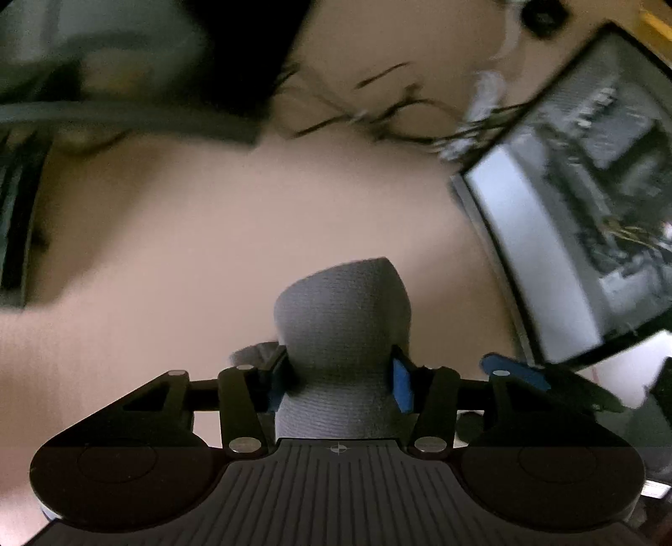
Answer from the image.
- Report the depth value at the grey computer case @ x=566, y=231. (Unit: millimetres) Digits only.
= 323
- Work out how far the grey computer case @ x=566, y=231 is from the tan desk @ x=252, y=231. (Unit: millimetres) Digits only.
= 373
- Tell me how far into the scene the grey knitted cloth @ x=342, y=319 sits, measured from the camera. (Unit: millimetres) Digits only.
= 134
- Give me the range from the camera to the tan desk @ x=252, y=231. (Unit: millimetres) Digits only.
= 279
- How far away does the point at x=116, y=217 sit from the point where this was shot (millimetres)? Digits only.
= 218
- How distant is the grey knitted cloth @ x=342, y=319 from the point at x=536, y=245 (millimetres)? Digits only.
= 359
